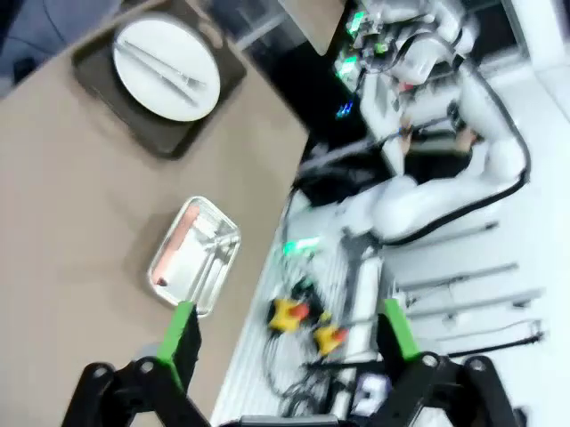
Depth-wise, which is further back, the plate near 166,55 or the table near 72,204?
the plate
Any idea how far the point at 509,94 is from the table near 72,204?
roughly 4.169 m
The point at 544,302: more than 1 m from the lens or not?
yep
how far away is the point at 394,122 from the camera in this shot
roughly 2.222 m
What distance is there between the point at 107,131 and the plate near 166,55?
roughly 0.227 m
In this picture, how far from the camera is the point at 107,131?
roughly 0.472 m
